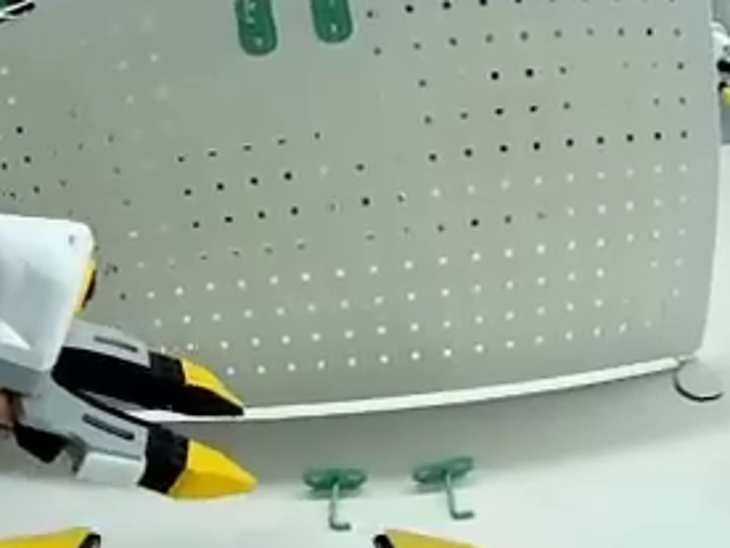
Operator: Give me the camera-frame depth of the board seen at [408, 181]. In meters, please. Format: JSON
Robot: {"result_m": 0.391}
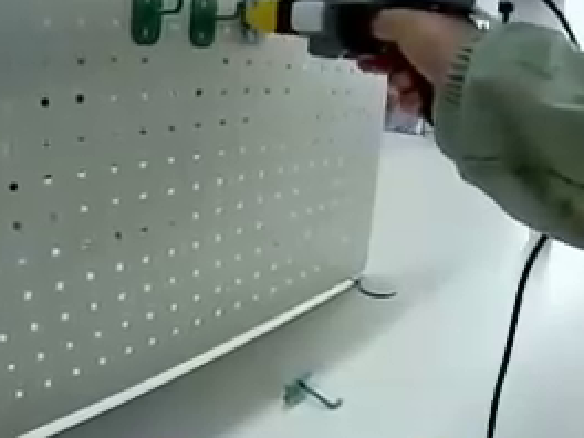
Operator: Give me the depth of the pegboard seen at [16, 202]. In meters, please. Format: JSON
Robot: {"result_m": 0.264}
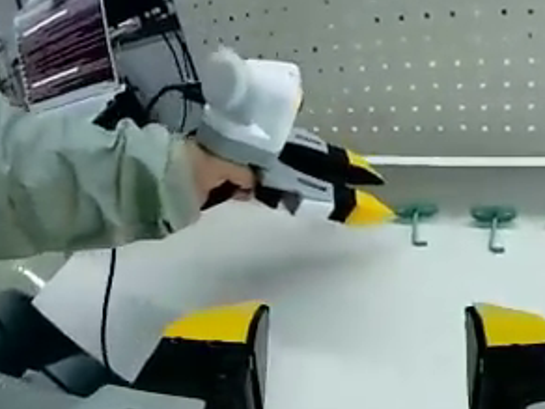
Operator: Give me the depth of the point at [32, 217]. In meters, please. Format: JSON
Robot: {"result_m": 0.243}
